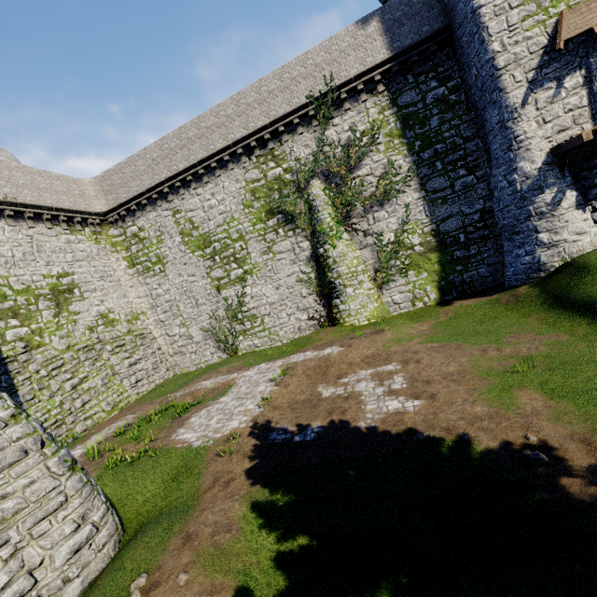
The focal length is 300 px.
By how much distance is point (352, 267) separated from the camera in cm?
1800

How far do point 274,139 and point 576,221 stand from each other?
636 inches

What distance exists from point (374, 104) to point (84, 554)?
71.3 ft

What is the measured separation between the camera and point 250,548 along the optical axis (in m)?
5.66

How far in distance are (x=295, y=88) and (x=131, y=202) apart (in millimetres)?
13657

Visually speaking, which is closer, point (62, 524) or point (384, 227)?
point (62, 524)

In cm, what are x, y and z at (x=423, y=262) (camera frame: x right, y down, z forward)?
(746, -215, 1789)

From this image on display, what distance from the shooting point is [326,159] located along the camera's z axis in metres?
18.2

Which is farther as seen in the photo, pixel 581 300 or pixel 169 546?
pixel 581 300

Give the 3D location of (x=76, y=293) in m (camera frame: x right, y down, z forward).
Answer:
(-13.93, -0.32, 18.77)

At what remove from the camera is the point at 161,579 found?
5254 mm

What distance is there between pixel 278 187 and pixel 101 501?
17.4 m

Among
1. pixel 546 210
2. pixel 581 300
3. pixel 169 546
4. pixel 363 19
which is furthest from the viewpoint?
pixel 363 19

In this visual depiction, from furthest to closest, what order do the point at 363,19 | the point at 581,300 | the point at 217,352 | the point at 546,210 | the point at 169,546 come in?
the point at 217,352, the point at 363,19, the point at 546,210, the point at 581,300, the point at 169,546

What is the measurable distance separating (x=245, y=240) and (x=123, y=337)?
34.8ft

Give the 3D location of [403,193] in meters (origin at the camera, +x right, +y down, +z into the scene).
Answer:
(6.17, -6.17, 17.55)

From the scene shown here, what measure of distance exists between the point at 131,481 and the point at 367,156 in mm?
18824

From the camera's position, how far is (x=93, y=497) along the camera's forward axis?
7.06m

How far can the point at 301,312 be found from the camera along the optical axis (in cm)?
2019

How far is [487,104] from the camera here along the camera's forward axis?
1448cm

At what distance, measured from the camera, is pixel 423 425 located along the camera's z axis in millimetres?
7719

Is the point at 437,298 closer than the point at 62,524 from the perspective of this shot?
No

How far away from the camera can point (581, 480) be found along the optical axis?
4988mm
